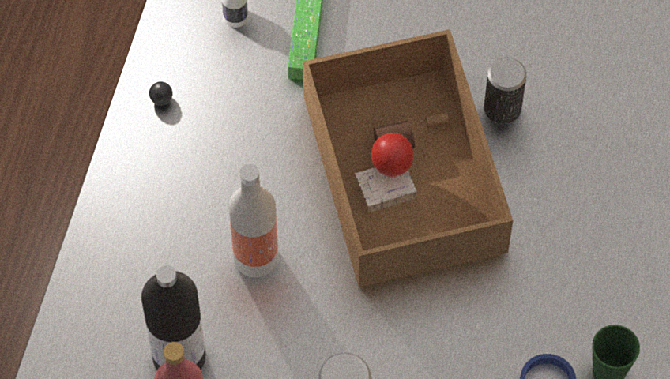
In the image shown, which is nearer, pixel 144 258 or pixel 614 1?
pixel 144 258

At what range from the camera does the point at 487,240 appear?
3605 mm

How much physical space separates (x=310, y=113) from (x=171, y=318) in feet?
1.874

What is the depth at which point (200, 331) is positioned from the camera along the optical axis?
11.356 ft

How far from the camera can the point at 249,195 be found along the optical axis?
3.435 m

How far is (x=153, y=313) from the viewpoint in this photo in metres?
3.353

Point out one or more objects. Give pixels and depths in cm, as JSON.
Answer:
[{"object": "cylinder", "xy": [437, 120], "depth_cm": 376.4}, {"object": "cup", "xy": [614, 352], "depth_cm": 355.8}]

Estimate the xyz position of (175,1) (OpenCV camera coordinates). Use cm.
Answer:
(-28.5, -33.6, 390.3)

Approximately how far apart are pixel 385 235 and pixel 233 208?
32.1cm

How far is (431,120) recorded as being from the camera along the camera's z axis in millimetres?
3763

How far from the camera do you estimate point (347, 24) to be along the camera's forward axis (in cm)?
388.0

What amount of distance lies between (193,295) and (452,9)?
0.836 m

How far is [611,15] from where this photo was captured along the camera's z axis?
3.888 meters

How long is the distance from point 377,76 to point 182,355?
76.3 centimetres

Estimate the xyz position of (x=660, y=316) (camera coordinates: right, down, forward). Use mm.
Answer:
(539, 210, 3614)

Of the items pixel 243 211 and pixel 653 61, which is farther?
pixel 653 61

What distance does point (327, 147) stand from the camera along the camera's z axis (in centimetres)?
362.8
